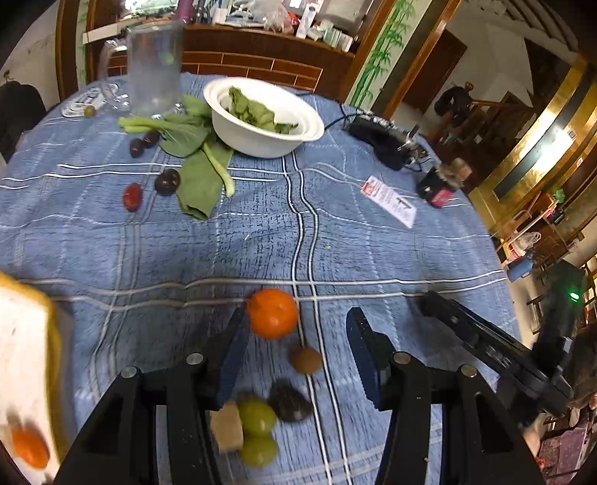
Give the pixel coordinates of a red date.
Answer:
[133,196]

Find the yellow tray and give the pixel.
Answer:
(53, 357)

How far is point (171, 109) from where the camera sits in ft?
0.834

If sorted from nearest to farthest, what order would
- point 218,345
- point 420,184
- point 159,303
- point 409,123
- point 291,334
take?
1. point 218,345
2. point 159,303
3. point 291,334
4. point 420,184
5. point 409,123

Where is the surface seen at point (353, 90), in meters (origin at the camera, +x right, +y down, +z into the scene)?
(0.270, -0.760, 0.970)

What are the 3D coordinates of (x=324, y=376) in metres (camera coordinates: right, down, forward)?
(0.020, 0.100, 0.155)

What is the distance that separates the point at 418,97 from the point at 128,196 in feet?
16.490

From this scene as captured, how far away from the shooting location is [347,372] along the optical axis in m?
0.161

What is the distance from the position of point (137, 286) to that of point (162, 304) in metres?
0.031

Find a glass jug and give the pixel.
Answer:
[155,68]

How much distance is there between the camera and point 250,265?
0.176 meters

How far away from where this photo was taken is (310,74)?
77.4 centimetres

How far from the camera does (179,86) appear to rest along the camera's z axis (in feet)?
0.804

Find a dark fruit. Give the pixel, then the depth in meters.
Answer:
(291,403), 0.124 meters

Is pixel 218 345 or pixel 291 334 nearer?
pixel 218 345

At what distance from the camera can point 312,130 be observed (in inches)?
10.24

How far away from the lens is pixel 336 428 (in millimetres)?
132

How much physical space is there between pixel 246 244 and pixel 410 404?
15.8 centimetres

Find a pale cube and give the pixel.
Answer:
(227,426)

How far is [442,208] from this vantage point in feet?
1.144

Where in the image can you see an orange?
(272, 313)

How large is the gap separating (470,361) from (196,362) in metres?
0.293

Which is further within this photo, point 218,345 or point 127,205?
point 127,205
